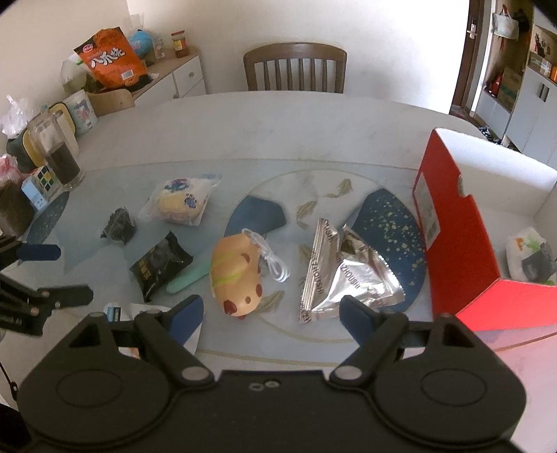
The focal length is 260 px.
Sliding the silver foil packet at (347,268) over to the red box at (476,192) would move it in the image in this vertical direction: up.
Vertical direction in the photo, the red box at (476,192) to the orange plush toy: down.
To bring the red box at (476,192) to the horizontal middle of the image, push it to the left.
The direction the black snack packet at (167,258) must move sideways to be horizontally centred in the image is right.
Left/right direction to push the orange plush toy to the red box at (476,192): right.
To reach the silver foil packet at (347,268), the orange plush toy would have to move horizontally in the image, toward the right.
